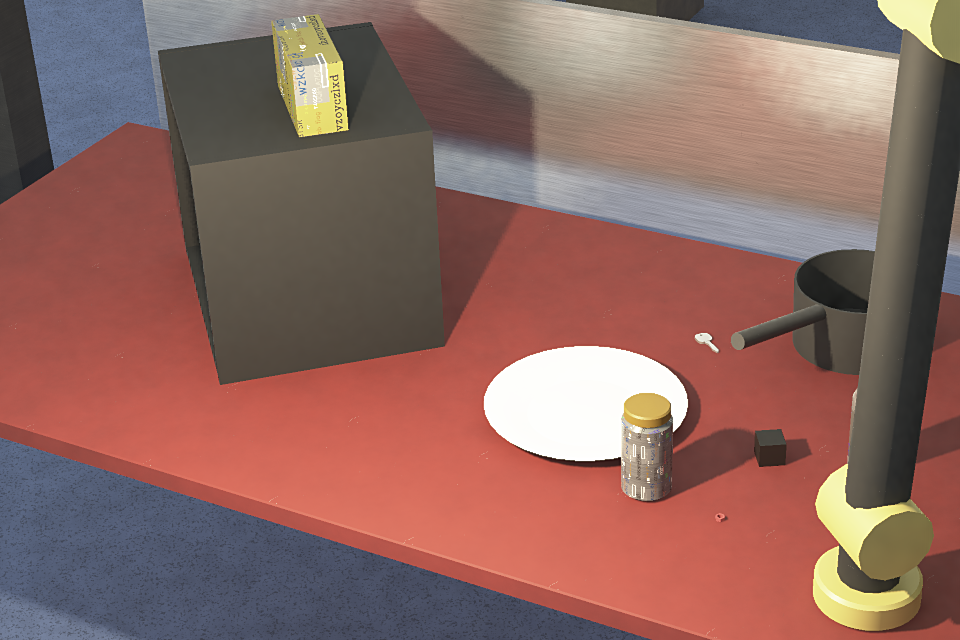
is the camera less than 3 m away from the box near 310,75
Return JSON.
=> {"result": true}
The jar near 646,446 — depth in metres? Return JSON.
=> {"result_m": 2.09}
What distance separates the plate near 575,400 from the camera in metres? Return JSON.
=> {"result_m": 2.32}
Can you tell how far the spot at pixel 179,179 is from the camera in metres? Return JSON.
=> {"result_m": 2.64}
The box near 310,75 from the spot at pixel 870,527, distance in metres? Return JSON.
=> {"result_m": 0.89}
Determine whether the block near 770,448 or the spot at pixel 870,527 is closer to the camera. Return JSON.
=> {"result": "spot at pixel 870,527"}
Can you tell how far the spot at pixel 207,111 is from the camera in metres? Return JSON.
=> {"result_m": 2.36}
How far would I have to move to get from the jar near 646,446 to the block near 770,448 in a straight line in metres? Return JSON.
=> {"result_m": 0.18}
